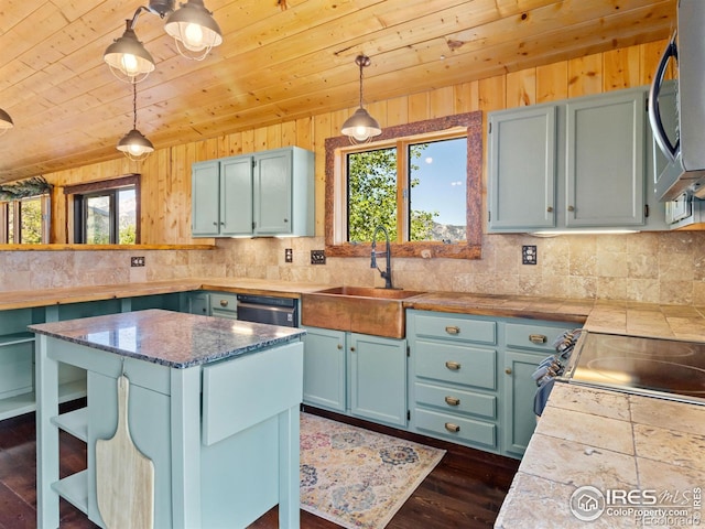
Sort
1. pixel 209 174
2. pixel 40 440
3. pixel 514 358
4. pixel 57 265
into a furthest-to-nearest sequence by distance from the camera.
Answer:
pixel 209 174 → pixel 57 265 → pixel 514 358 → pixel 40 440

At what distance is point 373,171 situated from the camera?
363cm

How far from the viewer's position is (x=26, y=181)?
20.7 feet

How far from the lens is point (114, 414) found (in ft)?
5.07

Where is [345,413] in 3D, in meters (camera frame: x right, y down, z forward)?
(-0.05, 1.06, 2.96)

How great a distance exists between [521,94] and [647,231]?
120cm

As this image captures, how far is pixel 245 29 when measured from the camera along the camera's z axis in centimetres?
269

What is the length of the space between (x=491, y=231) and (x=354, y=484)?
1696mm

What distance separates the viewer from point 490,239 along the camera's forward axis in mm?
2967

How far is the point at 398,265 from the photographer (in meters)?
3.38

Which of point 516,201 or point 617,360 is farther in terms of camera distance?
point 516,201

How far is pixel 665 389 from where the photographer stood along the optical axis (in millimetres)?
997

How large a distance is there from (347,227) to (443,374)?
168cm

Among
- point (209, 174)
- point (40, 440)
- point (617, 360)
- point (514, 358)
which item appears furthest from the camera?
point (209, 174)

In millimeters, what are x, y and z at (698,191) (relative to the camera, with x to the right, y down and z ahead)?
(961, -203, 1155)

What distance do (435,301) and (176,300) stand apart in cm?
249

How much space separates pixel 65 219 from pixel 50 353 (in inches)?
209

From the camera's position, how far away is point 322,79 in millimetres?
3197

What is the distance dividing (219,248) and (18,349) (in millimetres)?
1989

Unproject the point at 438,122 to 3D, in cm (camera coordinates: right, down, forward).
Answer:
(65, -107, 315)

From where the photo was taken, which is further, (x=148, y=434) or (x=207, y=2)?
(x=207, y=2)

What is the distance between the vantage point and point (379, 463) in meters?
2.42

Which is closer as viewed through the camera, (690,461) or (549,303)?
(690,461)
